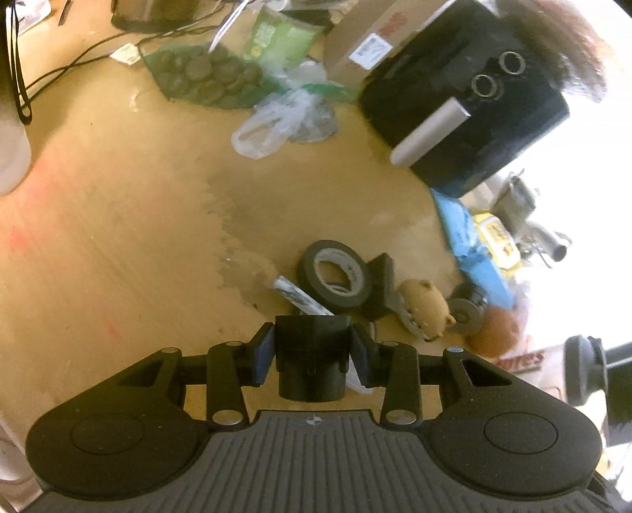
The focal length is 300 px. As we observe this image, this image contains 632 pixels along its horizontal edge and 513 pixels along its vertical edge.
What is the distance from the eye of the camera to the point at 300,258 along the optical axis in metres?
0.29

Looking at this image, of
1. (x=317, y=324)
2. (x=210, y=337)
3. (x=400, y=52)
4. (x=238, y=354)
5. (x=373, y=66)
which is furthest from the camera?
(x=373, y=66)

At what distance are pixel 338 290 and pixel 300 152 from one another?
0.579 feet

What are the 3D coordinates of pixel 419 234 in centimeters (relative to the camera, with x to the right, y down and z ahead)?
(15.0, -4.1, 39.7)

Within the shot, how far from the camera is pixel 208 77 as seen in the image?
27.0 centimetres

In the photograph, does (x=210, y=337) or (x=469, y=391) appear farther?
(x=210, y=337)

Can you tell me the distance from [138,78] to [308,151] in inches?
9.60

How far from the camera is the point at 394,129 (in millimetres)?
414

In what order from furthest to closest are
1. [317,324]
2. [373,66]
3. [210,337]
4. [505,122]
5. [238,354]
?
[373,66], [505,122], [210,337], [317,324], [238,354]

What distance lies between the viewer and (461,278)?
0.41 metres

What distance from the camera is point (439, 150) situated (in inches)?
15.54

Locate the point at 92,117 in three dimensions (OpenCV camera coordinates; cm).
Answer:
(-23.8, -15.7, 21.9)

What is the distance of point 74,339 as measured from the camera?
16.3 centimetres

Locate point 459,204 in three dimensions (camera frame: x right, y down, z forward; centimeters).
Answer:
(25.4, -10.3, 45.9)

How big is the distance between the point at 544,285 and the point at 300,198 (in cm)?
43.5

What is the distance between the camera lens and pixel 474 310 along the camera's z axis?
1.042 feet

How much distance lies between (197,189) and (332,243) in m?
0.14

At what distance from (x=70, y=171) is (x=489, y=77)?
479mm

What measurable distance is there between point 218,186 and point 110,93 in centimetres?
19.1

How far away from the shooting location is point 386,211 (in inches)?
14.83

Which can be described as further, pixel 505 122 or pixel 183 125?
pixel 505 122

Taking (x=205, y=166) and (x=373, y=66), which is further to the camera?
(x=373, y=66)

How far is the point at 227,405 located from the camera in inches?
2.48
